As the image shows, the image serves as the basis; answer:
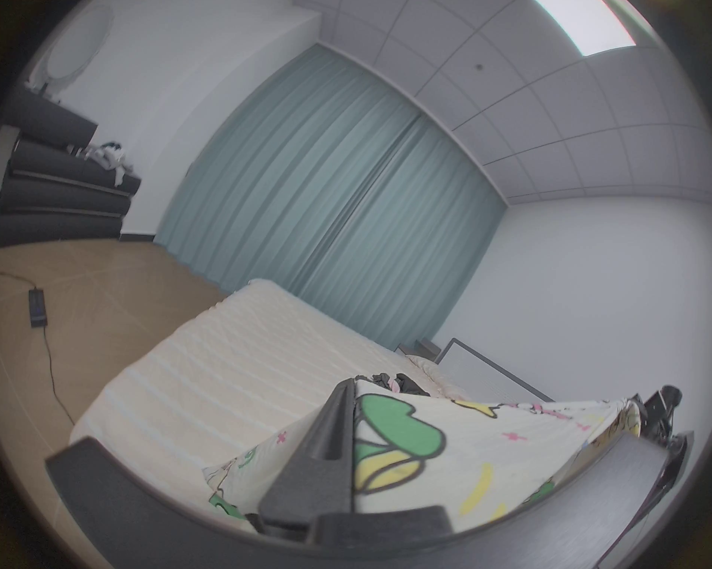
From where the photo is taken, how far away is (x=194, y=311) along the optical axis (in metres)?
1.155

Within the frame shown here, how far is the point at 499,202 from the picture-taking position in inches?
88.62

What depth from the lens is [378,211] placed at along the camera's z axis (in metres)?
1.875

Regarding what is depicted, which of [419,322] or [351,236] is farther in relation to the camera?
[419,322]

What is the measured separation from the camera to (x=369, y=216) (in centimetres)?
186.1

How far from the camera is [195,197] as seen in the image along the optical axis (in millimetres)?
1442

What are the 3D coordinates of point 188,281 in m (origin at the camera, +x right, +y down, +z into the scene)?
(-1.508, -0.029, 1.401)

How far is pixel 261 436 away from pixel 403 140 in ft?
8.236

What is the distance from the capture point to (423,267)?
212.1 cm

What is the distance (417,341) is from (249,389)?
7.369 ft

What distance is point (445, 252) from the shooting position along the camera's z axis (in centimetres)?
215.6

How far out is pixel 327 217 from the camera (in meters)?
1.783

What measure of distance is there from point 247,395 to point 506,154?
9.664 ft

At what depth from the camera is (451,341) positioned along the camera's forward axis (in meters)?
2.060

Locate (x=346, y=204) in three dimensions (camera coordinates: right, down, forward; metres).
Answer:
(-0.096, -0.777, 1.797)

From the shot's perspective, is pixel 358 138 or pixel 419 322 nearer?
pixel 358 138

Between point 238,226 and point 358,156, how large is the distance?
4.466 ft

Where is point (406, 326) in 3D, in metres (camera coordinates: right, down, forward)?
(0.601, 0.499, 2.235)

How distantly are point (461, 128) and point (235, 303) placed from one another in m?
2.783

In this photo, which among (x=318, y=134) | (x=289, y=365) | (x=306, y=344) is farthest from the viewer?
(x=318, y=134)

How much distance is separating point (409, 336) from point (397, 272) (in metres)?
0.837

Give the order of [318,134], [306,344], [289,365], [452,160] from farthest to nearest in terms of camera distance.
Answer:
[452,160] → [318,134] → [306,344] → [289,365]

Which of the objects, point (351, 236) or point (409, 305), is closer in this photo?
point (351, 236)
